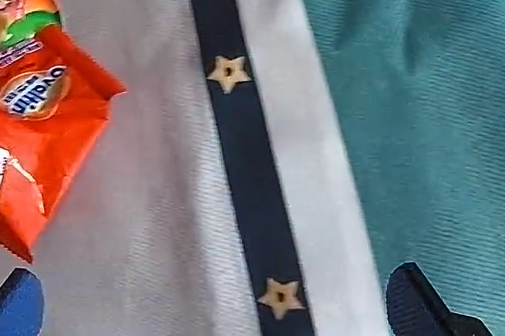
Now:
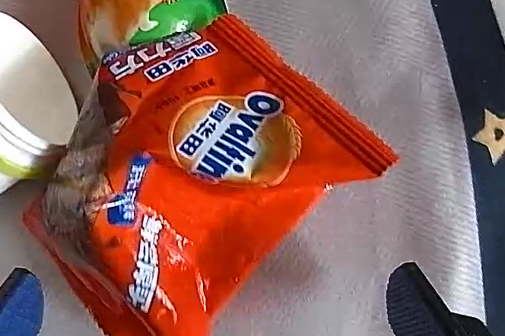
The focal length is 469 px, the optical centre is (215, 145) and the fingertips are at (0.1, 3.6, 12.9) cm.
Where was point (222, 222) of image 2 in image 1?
[43, 149]
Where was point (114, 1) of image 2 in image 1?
out of view
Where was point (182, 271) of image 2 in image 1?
[21, 181]
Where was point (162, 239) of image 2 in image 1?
[8, 161]
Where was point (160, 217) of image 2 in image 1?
[7, 148]
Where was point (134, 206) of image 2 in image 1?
out of view
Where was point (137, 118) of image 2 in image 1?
out of view
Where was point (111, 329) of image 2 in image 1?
out of view
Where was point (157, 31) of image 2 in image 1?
[12, 40]
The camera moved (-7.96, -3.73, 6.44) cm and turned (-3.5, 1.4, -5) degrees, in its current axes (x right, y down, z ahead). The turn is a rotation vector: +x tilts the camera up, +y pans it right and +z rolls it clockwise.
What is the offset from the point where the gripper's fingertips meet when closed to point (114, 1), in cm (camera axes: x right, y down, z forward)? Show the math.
Same point in image 1: out of view, so can't triangulate
Estimated depth ≈ 13.5 cm
Right of the camera ≈ -3.1 cm
Down from the camera ≈ -4.4 cm
From the fingertips = (right, down, depth) − fingertips = (-3.1, -4.4, 13.5) − (0.1, 3.6, 12.9) = (-3.2, -8.0, 0.6) cm
Between the fingers? no
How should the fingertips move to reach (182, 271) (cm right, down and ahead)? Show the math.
Same point in image 1: (21, 181)
Lens distortion: too large to triangulate
Estimated depth ≈ 11.7 cm
Right of the camera = (x − centre x) × depth / focal length = (182 − 215) × 11.7 / 469 = -0.8 cm
Down from the camera = (y − centre y) × depth / focal length = (271 − 145) × 11.7 / 469 = 3.1 cm
From the fingertips = (right, down, depth) − fingertips = (-0.8, 3.1, 11.7) − (0.1, 3.6, 12.9) = (-0.9, -0.5, -1.2) cm
Between the fingers? yes
